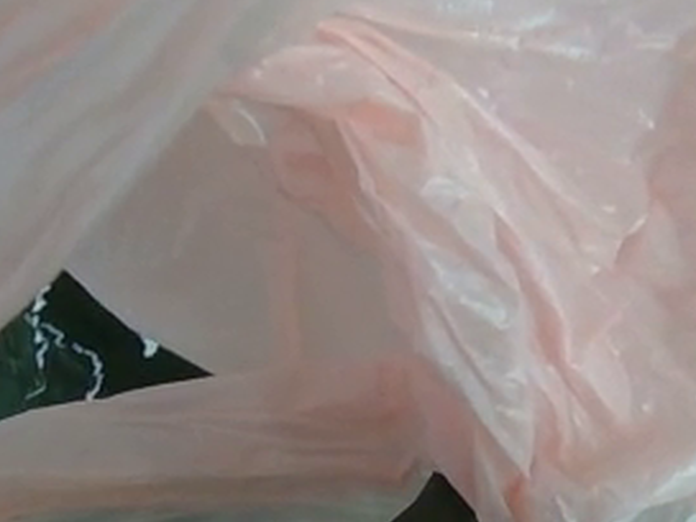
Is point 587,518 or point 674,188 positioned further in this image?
point 674,188

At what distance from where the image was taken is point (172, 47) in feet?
0.539

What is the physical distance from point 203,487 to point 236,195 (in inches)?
1.96

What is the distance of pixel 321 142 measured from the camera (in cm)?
16.2

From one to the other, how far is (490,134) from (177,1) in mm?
53

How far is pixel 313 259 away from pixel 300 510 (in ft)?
0.137

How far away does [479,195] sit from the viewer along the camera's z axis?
0.508 feet

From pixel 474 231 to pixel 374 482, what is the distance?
0.044 metres

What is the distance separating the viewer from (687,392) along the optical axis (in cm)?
15.4

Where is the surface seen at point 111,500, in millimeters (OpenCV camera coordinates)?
(-37, 38, 165)

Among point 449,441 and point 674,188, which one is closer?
point 449,441

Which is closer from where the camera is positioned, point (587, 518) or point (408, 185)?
point (587, 518)

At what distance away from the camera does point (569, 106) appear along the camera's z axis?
169mm

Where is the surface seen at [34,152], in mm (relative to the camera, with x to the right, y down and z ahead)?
(-47, -16, 163)

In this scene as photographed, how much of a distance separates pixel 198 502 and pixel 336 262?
0.045 metres

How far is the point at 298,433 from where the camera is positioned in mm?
161

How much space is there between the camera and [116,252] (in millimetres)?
191

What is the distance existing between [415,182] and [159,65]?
0.044 m

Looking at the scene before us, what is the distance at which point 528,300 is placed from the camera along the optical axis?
0.146 metres

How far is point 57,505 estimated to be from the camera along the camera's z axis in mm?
166

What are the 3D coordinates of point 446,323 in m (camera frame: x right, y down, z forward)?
(0.014, 0.009, 0.139)
